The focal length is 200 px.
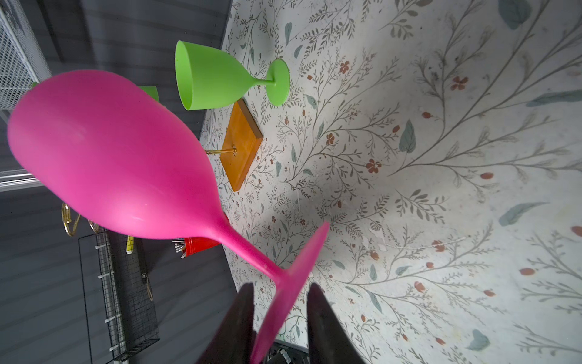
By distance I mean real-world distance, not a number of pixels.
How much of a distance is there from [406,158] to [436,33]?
111mm

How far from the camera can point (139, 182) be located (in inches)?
4.10

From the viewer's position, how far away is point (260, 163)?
19.05 inches

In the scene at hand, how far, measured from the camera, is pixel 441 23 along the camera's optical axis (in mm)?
184

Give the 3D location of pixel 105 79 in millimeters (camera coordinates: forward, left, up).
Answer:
(120, 103, 54)

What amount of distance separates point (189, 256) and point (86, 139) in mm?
820

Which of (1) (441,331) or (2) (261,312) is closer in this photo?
(1) (441,331)

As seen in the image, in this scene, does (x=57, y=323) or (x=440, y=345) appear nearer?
(x=440, y=345)

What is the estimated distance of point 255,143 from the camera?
1.488 ft

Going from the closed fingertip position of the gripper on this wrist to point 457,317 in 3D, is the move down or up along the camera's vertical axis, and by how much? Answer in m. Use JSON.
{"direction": "down", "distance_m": 0.087}

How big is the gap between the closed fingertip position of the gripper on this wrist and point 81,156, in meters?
0.115

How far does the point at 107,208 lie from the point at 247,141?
1.254 feet

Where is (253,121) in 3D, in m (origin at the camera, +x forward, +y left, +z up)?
(0.466, 0.062, 0.120)

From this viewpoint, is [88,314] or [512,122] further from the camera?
[88,314]

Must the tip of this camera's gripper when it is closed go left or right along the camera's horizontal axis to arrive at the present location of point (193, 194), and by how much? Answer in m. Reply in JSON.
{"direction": "left", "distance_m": 0.048}

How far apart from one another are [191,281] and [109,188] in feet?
2.659

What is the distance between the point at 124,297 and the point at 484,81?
94.8 centimetres

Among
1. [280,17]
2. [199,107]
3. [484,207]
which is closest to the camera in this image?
[484,207]

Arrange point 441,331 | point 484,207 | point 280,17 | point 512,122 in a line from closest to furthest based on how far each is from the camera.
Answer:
point 512,122, point 484,207, point 441,331, point 280,17

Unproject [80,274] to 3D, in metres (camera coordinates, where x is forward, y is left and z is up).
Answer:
(0.648, 0.634, -0.289)

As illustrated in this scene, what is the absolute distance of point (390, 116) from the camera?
23.3 centimetres

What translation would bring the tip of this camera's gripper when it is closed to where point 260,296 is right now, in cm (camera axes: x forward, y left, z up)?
(52.6, 5.8, -28.8)

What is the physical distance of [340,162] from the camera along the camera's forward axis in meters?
0.300

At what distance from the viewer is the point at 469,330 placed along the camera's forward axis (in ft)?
0.682

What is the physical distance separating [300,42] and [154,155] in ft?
0.983

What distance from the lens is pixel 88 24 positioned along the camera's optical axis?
0.425 meters

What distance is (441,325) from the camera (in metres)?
0.227
